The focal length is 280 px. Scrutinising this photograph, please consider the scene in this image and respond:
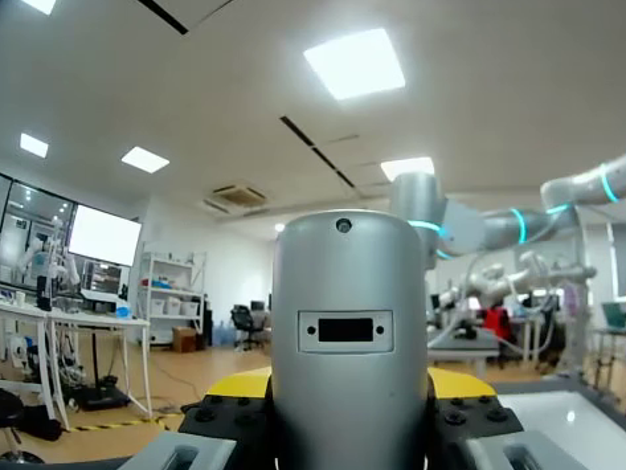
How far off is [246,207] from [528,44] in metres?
4.674

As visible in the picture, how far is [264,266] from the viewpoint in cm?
611.1

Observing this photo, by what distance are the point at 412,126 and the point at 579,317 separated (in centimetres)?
228.1

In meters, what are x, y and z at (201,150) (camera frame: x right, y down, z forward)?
(-1.376, -1.028, 3.129)

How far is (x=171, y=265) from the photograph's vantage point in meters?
4.616

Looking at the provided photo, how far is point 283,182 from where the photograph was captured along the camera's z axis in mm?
3932

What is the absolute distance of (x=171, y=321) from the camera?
426.9cm

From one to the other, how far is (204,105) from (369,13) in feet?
5.544

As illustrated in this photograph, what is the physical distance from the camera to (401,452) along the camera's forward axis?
6.1 centimetres

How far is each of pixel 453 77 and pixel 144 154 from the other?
3.540m

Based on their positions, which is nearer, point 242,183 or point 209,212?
point 242,183

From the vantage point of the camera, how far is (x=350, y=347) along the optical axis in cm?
7.0

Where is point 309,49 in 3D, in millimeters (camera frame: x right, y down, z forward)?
(-77, -1281, 1638)

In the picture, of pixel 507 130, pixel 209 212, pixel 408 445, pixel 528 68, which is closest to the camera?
pixel 408 445

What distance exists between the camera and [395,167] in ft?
10.621

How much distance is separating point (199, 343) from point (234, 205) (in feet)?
8.180

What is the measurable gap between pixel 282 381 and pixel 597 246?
17.873 feet

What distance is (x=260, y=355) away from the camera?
446.2 centimetres

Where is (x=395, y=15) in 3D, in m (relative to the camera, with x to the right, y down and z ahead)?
(0.453, -1.435, 1.341)

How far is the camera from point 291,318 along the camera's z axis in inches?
3.01

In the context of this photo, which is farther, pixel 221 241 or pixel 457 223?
pixel 221 241

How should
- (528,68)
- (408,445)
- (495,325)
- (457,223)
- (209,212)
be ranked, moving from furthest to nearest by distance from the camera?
(209,212) → (495,325) → (528,68) → (457,223) → (408,445)
